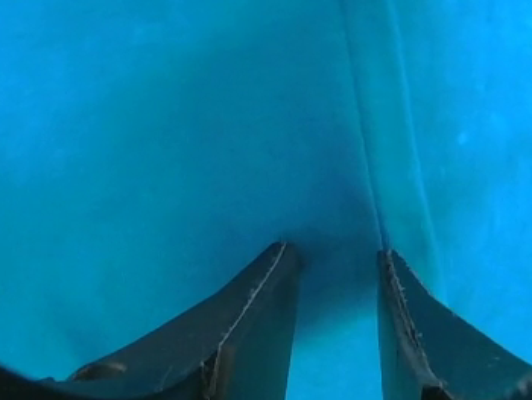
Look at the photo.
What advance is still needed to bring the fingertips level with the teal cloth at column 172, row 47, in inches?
0.8 in
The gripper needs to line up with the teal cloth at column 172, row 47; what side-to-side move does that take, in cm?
3.3 cm to the left
